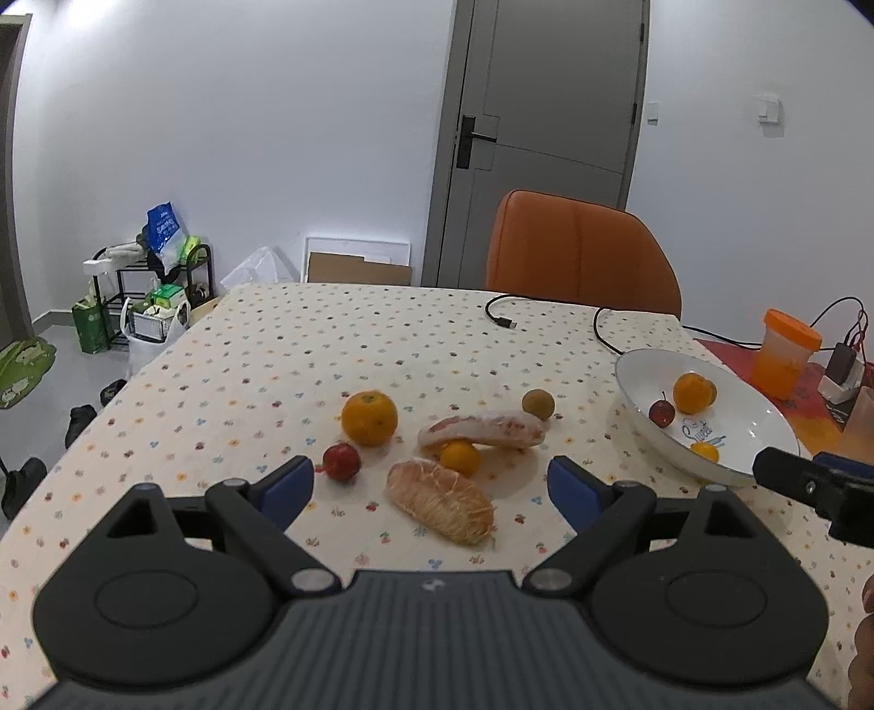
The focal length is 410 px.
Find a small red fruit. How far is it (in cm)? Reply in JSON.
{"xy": [341, 462], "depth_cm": 23.6}
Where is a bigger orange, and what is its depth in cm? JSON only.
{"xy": [368, 418], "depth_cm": 26.3}
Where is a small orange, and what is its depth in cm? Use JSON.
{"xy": [459, 454], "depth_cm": 25.0}
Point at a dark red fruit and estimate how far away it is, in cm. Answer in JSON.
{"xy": [662, 413], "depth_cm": 31.6}
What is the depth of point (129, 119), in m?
1.273
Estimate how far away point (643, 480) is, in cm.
26.5
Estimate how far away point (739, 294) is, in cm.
96.7
